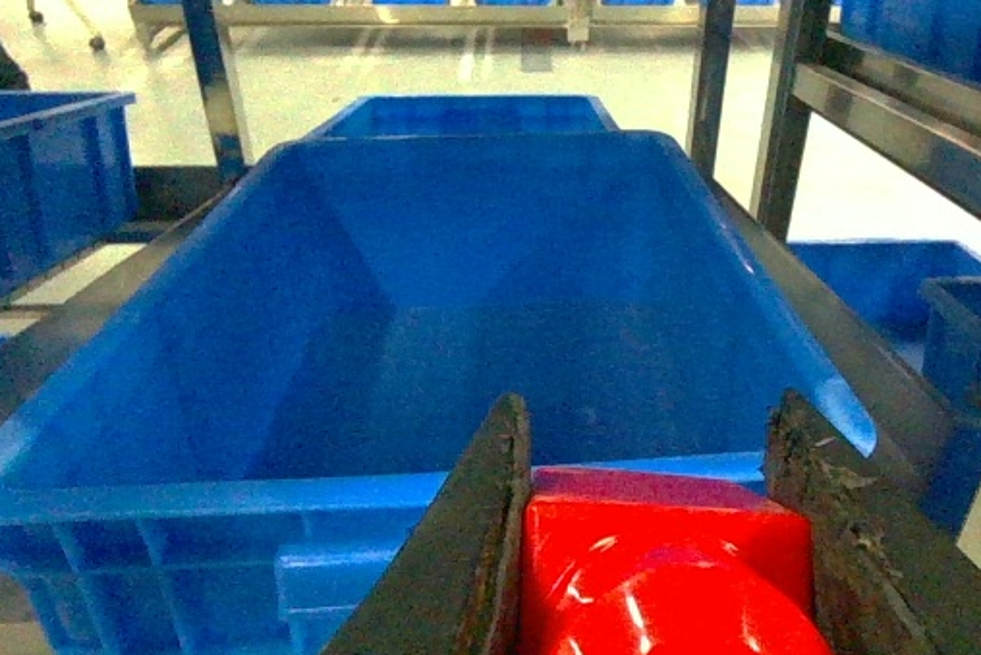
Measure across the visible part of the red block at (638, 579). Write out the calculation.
True size ≈ 3.0 cm
Edges: (522, 579), (810, 579)
Size in pixels = 810 - 522 = 288 px
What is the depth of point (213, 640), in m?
0.29
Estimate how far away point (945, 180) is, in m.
0.69
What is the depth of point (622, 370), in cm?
62.4
